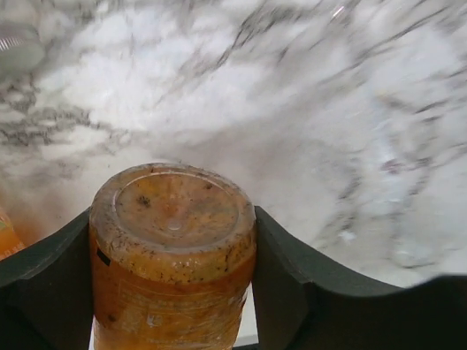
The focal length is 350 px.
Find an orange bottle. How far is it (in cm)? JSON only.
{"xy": [172, 225], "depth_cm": 12.0}
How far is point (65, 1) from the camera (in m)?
0.198
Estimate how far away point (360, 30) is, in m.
0.176
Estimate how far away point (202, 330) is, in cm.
11.7
